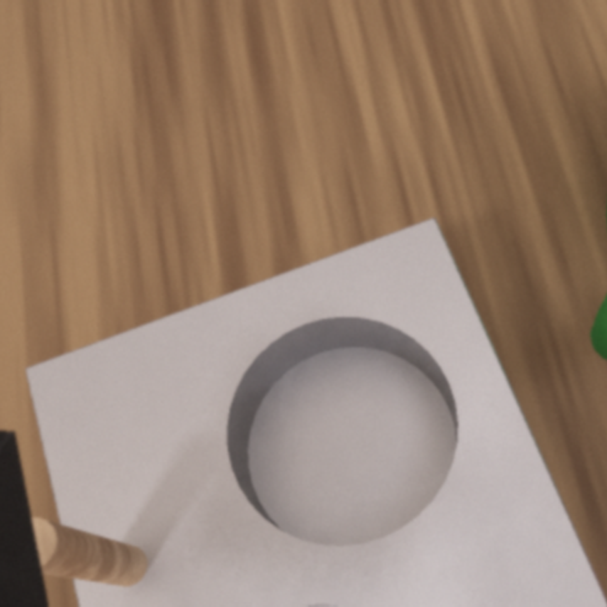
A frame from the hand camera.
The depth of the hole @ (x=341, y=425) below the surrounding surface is 1.9 cm.
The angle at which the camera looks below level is 67°.
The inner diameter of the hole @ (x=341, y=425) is 4.4 cm.
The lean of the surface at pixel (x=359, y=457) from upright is 90°.
